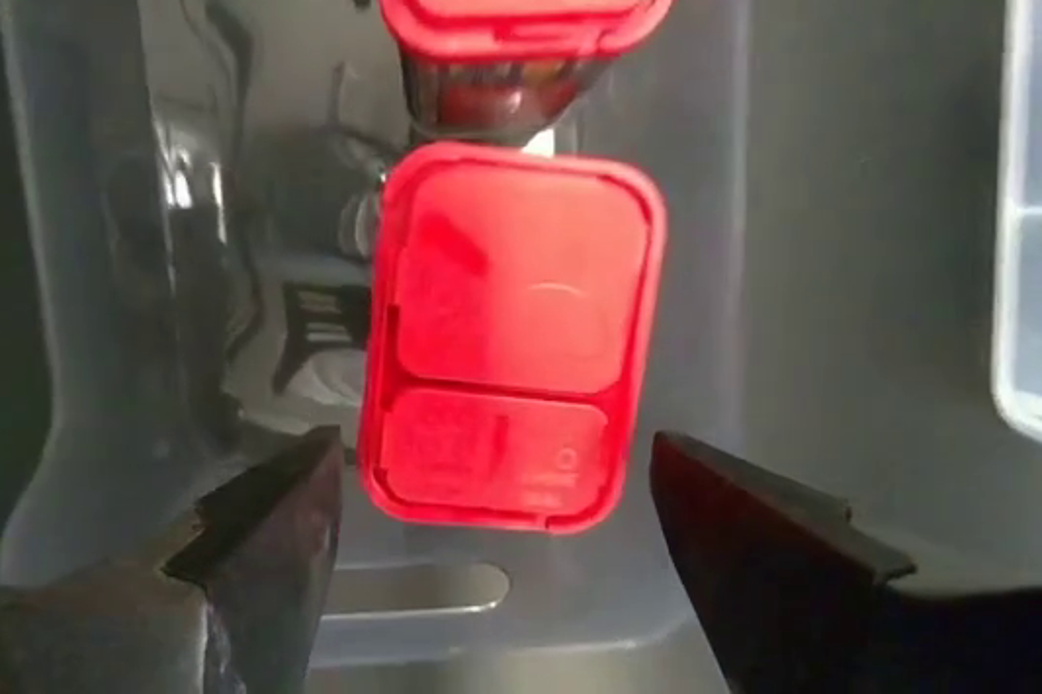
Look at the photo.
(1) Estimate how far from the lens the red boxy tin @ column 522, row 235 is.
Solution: 104mm
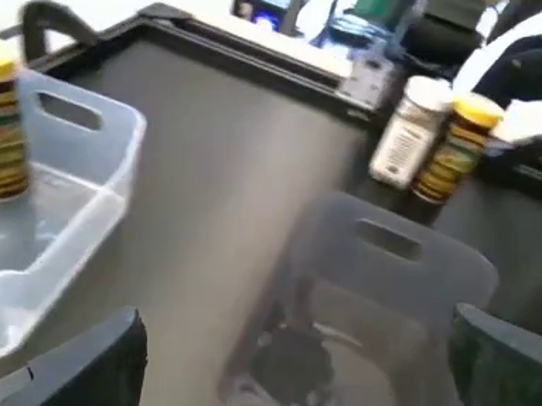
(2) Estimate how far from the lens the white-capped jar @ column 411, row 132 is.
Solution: 456mm
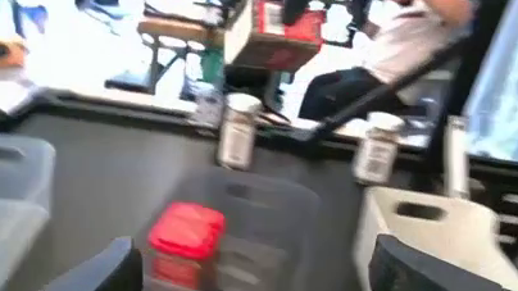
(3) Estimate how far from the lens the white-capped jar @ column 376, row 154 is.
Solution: 629mm
